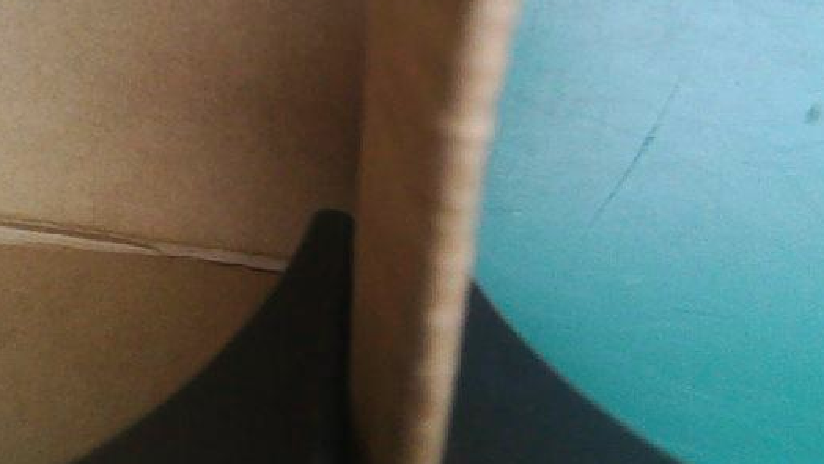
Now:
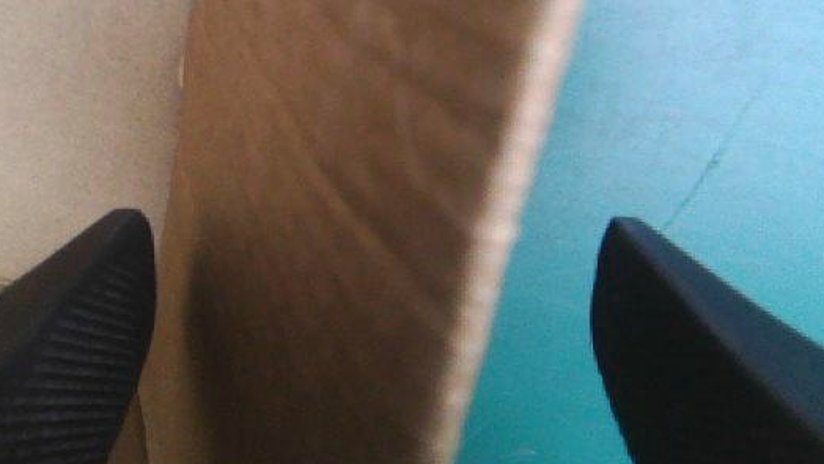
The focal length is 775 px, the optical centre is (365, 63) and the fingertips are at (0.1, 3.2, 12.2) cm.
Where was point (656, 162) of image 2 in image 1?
[598, 138]
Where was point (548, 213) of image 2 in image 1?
[505, 187]
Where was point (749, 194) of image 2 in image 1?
[681, 166]
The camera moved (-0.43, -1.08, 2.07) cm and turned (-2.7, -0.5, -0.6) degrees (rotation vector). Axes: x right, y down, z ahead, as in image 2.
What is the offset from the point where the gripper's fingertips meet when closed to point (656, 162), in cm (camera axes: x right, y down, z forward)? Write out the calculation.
In image 1: (598, 138)
Lens distortion: small
Without the rotation = (598, 138) rotated by (2.7, 0.5, 0.6) degrees = (604, 104)
Disparity in y = 104 - 162 = -58 px
Pixels from centre = 104 - 63 = 41 px
Depth = (focal length * move down - pixels from centre * move ahead) / disparity = (775 * (-1.08) - 41 * 2.07) / (-58) = (-837 - 84.87) / (-58) = -921.87 / (-58) = 15.9 cm
Right of the camera = (x - centre x) * depth / focal length = (656 - 365) * 15.9 / 775 = 6.0 cm
Down from the camera = (y - centre y) * depth / focal length = (162 - 63) * 15.9 / 775 = 2.0 cm
From the fingertips = (right, down, depth) - fingertips = (6.0, 2.0, 15.9) - (0.1, 3.2, 12.2) = (5.9, -1.2, 3.7) cm
Between the fingers? no
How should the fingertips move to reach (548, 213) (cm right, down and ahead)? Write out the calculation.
In image 1: (505, 187)
Lens distortion: small
Without the rotation = (505, 187) rotated by (2.7, 0.5, 0.6) degrees = (510, 151)
Disparity in y = 151 - 213 = -62 px
Pixels from centre = 151 - 63 = 88 px
Depth = (focal length * move down - pixels from centre * move ahead) / disparity = (775 * (-1.08) - 88 * 2.07) / (-62) = (-837 - 182.16) / (-62) = -1019.16 / (-62) = 16.4 cm
Right of the camera = (x - centre x) * depth / focal length = (548 - 365) * 16.4 / 775 = 3.9 cm
Down from the camera = (y - centre y) * depth / focal length = (213 - 63) * 16.4 / 775 = 3.2 cm
From the fingertips = (right, down, depth) - fingertips = (3.9, 3.2, 16.4) - (0.1, 3.2, 12.2) = (3.8, 0.0, 4.2) cm
Between the fingers? no
